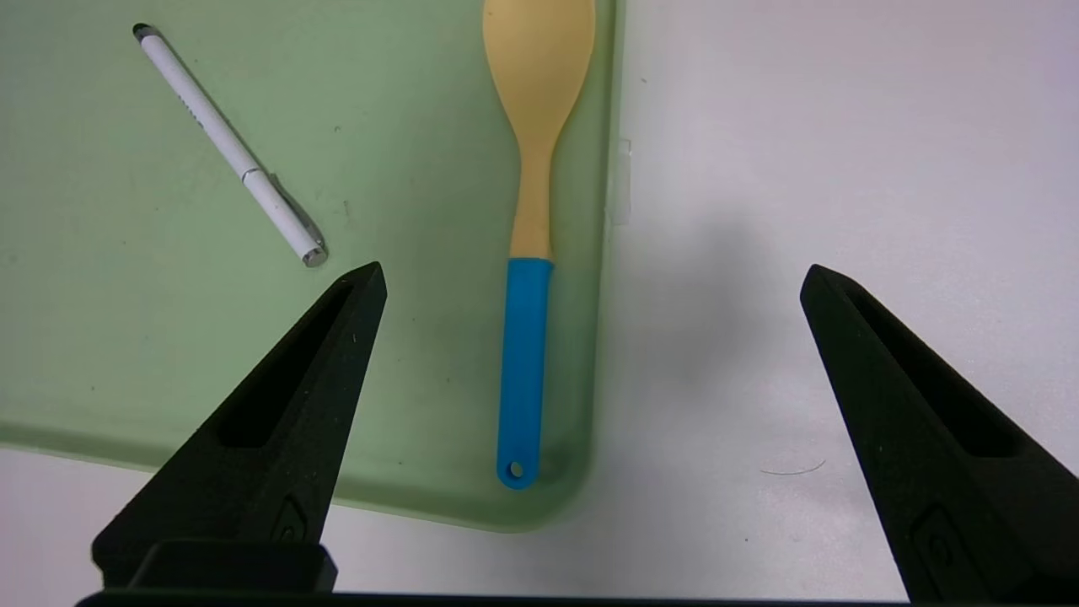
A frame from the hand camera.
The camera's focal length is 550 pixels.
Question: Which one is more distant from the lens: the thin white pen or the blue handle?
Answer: The thin white pen.

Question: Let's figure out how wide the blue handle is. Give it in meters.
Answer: About 0.014 metres.

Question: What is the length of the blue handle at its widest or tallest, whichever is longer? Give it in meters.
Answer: About 0.077 metres.

